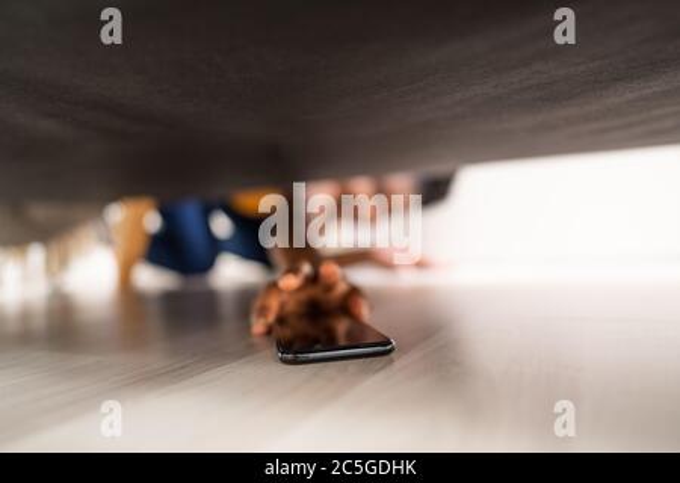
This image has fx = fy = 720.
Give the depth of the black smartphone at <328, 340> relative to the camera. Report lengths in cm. 46.0 cm.
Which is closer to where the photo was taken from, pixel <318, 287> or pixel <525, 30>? Pixel <525, 30>.
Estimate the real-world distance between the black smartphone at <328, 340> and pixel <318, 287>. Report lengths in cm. 7.8 cm.
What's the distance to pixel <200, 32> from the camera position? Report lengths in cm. 36.9 cm.
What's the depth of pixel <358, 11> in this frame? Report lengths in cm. 36.1 cm.
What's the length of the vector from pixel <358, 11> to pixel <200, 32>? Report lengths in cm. 8.2 cm.
